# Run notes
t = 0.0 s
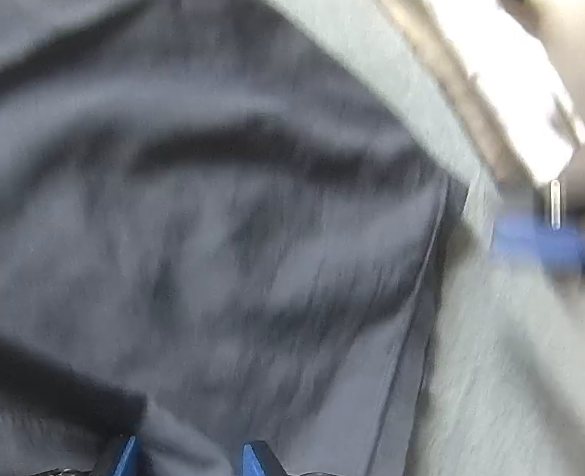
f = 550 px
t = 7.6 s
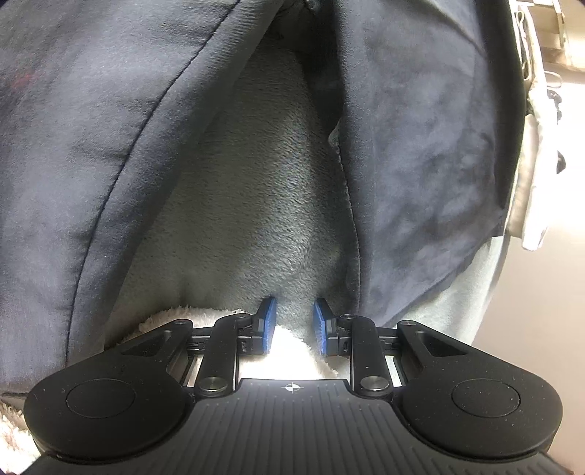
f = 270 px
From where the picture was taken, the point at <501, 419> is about 4 cm away.
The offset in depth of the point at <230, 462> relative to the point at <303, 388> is -2 cm.
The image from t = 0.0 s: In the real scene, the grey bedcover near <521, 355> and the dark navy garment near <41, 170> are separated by 32 cm, point to point.
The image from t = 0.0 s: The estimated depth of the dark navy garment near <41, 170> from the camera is 16 cm.
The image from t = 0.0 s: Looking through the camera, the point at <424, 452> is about 24 cm away.
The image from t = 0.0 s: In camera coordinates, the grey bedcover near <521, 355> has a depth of 36 cm.
